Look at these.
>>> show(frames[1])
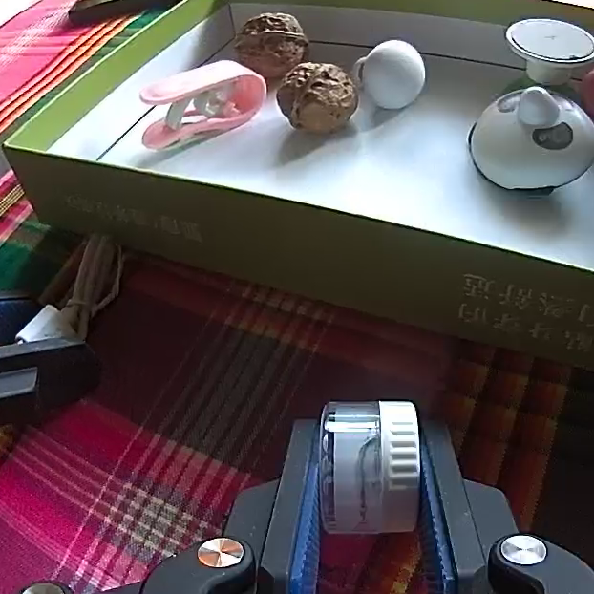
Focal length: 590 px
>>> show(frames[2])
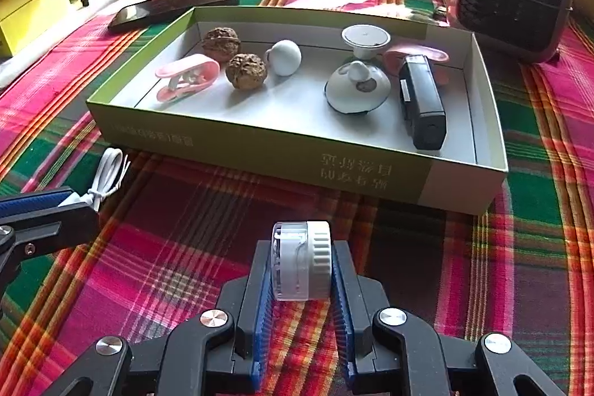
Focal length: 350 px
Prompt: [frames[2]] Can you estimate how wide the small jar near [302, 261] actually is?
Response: My estimate is 19 millimetres.

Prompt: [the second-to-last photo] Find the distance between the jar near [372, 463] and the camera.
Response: Roughly 104 millimetres from the viewpoint.

